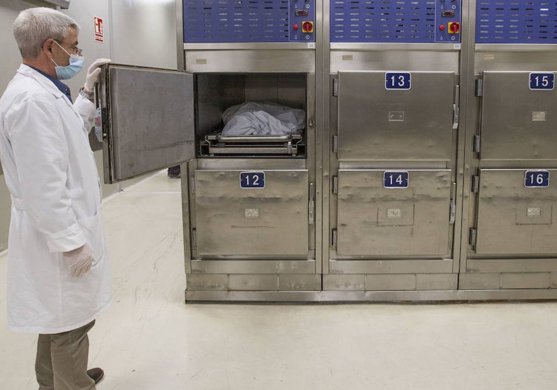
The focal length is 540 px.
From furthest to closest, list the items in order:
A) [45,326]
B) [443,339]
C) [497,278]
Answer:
[497,278]
[443,339]
[45,326]

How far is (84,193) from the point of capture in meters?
1.93

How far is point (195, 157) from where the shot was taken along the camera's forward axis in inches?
125

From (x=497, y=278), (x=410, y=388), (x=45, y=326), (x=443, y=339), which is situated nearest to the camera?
(x=45, y=326)

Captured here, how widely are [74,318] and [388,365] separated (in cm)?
144

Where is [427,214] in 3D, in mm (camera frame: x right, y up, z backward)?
(883, -115, -3194)

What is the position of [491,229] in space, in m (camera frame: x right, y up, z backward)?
(1.27, -0.20, -3.22)

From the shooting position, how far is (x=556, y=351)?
8.73 feet

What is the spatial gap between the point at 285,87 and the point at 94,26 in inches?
147

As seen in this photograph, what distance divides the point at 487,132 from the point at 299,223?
1.21 meters

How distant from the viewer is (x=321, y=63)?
3.09m

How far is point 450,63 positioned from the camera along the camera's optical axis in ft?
10.2

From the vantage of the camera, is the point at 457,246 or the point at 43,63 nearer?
the point at 43,63

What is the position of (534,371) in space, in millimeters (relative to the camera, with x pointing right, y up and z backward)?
(1178, -814, -2468)

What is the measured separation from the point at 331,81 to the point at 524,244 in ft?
4.95

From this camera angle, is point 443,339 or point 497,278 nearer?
point 443,339

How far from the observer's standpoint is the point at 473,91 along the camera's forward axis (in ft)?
10.2

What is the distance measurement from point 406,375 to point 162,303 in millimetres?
1575

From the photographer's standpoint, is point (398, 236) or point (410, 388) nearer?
point (410, 388)

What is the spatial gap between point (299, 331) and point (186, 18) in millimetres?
1855

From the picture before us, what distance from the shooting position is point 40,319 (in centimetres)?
190

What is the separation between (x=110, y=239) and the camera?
4.82 metres

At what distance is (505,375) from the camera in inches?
95.8
